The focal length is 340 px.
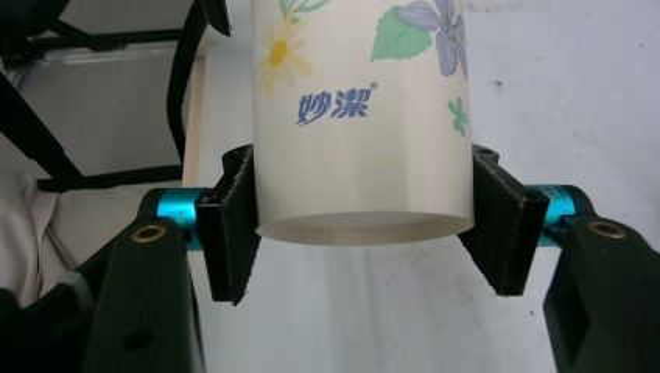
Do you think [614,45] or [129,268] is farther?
[614,45]

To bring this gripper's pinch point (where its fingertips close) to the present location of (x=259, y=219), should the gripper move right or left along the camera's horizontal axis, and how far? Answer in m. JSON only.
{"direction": "left", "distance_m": 0.028}

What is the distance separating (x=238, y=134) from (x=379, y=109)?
0.226 metres

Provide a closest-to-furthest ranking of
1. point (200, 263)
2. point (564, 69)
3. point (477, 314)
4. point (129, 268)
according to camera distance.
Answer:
point (129, 268)
point (477, 314)
point (200, 263)
point (564, 69)

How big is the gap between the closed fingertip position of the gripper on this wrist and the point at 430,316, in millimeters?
117

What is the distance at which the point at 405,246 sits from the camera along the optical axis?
0.719ft

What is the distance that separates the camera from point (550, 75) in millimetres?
300

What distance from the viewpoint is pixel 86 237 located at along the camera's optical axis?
1.186 ft

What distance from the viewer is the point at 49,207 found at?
1.248ft

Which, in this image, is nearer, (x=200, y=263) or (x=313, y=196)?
(x=313, y=196)

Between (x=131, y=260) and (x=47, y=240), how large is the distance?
0.382m

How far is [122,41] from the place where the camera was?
1.148 meters

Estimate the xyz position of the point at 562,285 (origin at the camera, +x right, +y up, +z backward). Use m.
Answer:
(0.051, -0.021, -0.073)

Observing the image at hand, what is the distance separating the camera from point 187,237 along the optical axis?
80mm

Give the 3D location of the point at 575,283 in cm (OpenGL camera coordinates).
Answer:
(5.1, -2.0, -7.0)

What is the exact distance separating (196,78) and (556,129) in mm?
316

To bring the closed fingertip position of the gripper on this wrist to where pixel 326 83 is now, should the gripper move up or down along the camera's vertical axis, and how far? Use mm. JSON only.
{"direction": "up", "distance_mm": 31}

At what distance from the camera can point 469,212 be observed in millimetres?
86

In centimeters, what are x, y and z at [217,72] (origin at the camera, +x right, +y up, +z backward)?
(-10.7, 11.1, -32.3)

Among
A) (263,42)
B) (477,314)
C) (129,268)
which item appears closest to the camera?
(129,268)

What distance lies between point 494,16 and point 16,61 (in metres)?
1.371

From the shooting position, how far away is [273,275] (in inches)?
8.40

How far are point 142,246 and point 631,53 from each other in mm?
420

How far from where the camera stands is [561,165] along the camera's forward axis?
247 millimetres

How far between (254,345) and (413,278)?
0.333 ft

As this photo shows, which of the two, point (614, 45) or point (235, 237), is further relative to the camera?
point (614, 45)

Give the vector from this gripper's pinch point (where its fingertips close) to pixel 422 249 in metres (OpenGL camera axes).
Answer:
(0.051, -0.032, -0.105)
